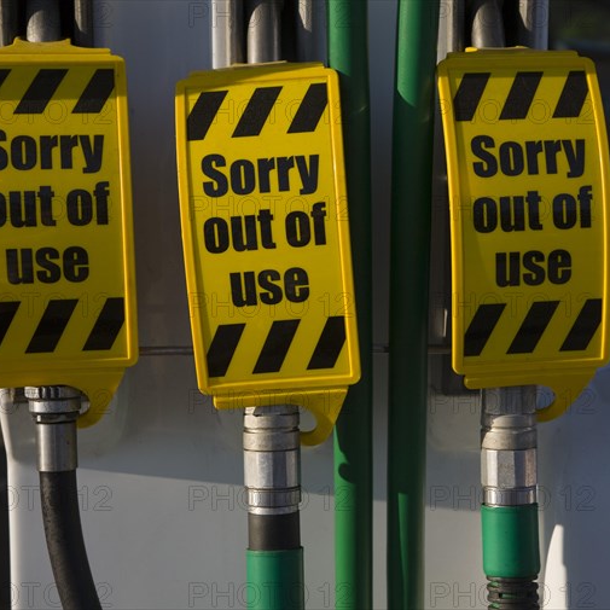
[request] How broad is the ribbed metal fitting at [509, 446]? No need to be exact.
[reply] Around 0.04 m across.
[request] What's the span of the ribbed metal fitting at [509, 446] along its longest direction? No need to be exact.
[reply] I'd say 0.08 m.
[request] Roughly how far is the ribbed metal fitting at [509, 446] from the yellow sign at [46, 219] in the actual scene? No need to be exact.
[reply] Close to 0.35 m.
